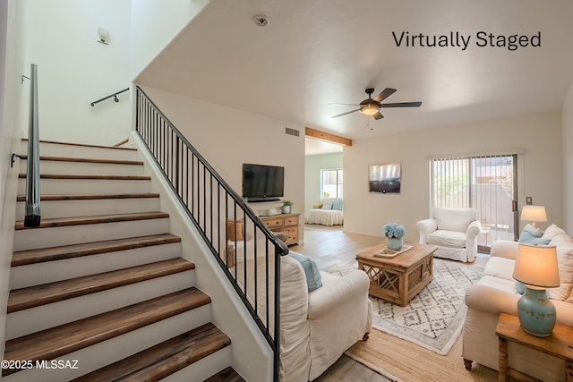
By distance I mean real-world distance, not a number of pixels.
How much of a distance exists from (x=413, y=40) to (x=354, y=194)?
204 inches

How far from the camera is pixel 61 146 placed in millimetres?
2961

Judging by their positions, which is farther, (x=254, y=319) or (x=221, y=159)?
(x=221, y=159)

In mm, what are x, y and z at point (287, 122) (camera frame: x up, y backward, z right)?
(1534, -5586, 30)

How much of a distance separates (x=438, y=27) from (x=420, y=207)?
15.5ft

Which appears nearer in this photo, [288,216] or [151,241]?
[151,241]

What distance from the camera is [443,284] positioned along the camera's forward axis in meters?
3.52

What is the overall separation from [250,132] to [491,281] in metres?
4.20

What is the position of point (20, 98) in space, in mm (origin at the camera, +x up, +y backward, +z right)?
(837, -2279, -2418)

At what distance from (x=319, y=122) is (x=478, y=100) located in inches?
111

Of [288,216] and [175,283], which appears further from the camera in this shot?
[288,216]

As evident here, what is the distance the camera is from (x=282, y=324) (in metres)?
1.68

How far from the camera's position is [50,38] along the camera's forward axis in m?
3.92

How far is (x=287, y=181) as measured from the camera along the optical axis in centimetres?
568

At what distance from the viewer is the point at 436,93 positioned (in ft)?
12.3

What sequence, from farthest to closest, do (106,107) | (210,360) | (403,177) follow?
(403,177) → (106,107) → (210,360)

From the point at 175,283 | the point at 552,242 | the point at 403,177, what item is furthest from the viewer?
the point at 403,177

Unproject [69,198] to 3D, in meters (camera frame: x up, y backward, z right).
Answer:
(-0.06, -2.15, -1.86)

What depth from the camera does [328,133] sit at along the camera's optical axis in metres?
6.62

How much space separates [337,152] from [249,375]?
29.7 ft

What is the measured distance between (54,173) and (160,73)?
1698 millimetres

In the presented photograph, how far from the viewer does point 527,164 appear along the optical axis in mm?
4840

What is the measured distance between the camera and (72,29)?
4.12 metres
